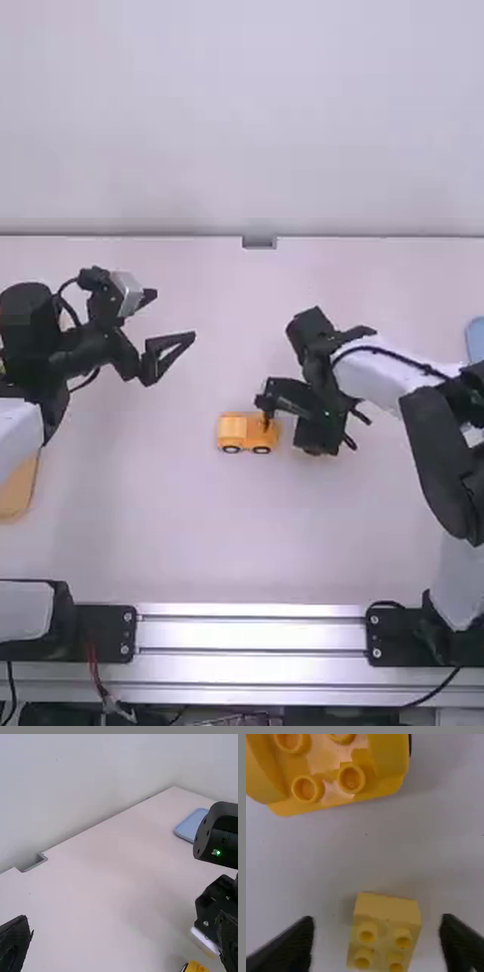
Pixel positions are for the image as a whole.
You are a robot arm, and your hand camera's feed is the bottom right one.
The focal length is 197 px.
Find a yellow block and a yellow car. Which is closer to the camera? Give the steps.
Yellow block: at (386, 907), depth: about 9.5 cm
Yellow car: at (334, 795), depth: about 6.8 cm
Depths: 6.8 < 9.5
Answer: yellow car
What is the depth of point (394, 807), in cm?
9.0
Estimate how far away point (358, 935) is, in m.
0.09
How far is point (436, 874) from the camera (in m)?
0.10
